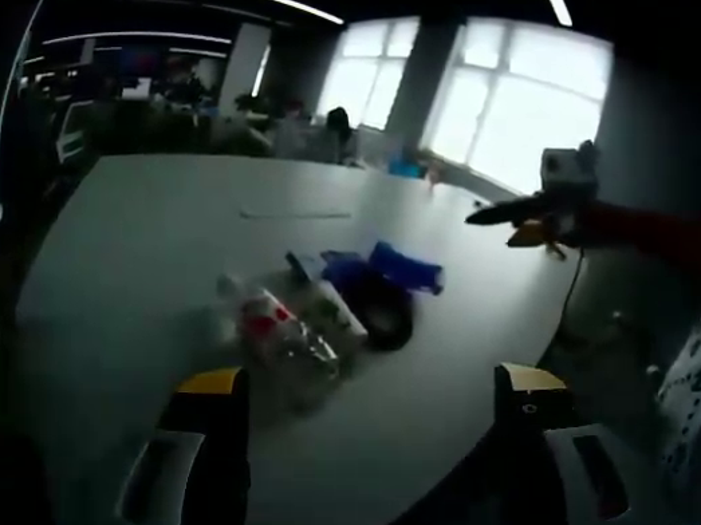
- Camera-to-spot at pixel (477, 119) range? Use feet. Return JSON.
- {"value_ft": 7.7}
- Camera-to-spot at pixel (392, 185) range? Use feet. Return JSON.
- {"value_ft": 4.3}
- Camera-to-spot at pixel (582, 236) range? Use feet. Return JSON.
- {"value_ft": 0.9}
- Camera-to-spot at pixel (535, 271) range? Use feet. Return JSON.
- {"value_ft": 2.7}
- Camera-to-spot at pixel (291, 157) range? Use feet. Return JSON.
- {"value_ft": 5.7}
